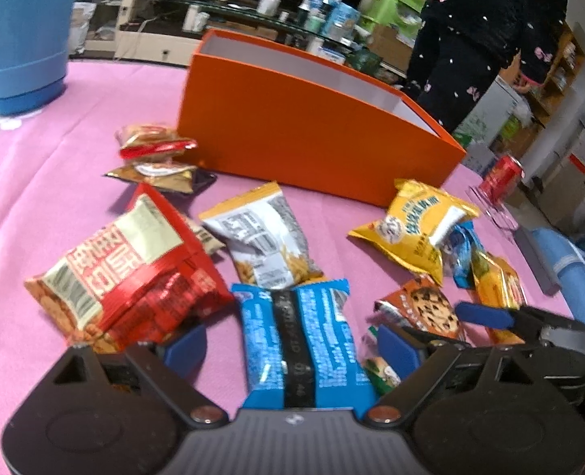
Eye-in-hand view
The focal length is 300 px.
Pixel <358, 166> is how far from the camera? 0.278 m from the camera.
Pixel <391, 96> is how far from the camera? 0.392 m from the camera.
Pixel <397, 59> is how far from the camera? 1.487 m from the camera.
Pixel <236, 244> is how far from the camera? 0.192 m from the camera.
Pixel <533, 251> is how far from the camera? 0.425 m from the camera.
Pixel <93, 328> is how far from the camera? 0.108 m from the camera.
